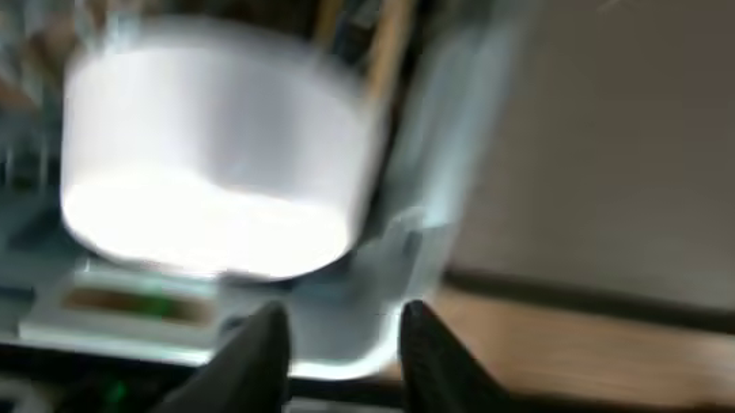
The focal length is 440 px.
**Question:** For the small white cup @ (x=213, y=156) to end up at the wooden chopsticks @ (x=397, y=12), does it shift right or left?
**Answer:** right

**Question:** The wooden chopsticks @ (x=397, y=12) doesn't move. Which direction in the frame, up or down, does the small white cup @ (x=213, y=156) have to travel to reach it?
**Answer:** up

**Question:** Does a forward move of 1.6cm take the gripper's fingertips past the small white cup @ (x=213, y=156)? Yes or no?
**Answer:** no

**Question:** Camera-relative depth: does the small white cup @ (x=213, y=156) move closer or farther to get to the wooden chopsticks @ (x=397, y=12)?
**Answer:** farther

